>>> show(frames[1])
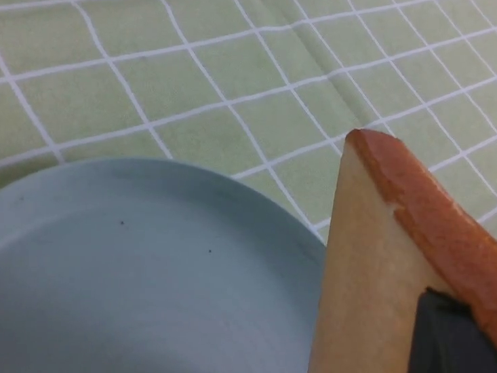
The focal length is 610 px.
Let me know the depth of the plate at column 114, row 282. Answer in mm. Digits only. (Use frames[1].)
230
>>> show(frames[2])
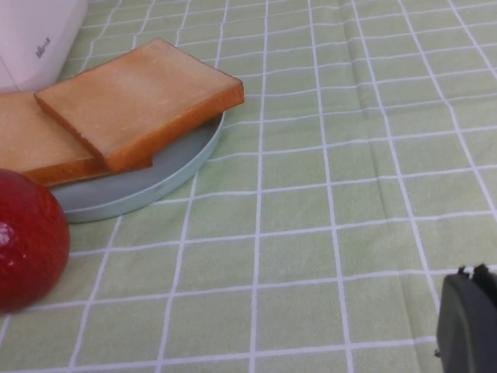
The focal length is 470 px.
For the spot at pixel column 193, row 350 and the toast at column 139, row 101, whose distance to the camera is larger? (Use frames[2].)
toast at column 139, row 101
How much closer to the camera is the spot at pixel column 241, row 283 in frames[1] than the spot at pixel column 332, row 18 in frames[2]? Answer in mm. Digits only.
237
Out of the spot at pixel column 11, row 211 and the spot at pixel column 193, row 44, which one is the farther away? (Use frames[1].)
spot at pixel column 193, row 44
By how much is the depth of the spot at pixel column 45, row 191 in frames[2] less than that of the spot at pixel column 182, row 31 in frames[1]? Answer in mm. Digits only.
44
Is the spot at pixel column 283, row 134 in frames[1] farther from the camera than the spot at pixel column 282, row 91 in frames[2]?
Nope.
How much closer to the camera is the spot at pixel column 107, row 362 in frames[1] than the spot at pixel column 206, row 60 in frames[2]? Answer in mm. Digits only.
264
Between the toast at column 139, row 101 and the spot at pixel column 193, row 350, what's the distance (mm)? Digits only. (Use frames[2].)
193
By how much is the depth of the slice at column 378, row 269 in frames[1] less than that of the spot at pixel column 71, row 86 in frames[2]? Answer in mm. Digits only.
244
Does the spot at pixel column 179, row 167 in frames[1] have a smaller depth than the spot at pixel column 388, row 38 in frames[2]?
Yep.
